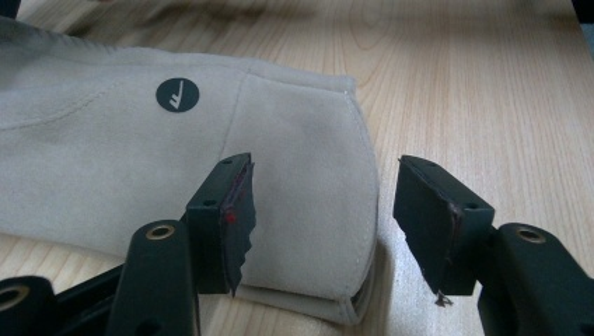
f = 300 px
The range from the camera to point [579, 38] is 17.4 centimeters.
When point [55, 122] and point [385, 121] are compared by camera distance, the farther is point [385, 121].
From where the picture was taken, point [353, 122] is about 12.1 centimeters away.
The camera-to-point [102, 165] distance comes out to 10.7 centimeters.
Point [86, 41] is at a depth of 16.1 centimeters.
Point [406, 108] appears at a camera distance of 14.7 centimeters.
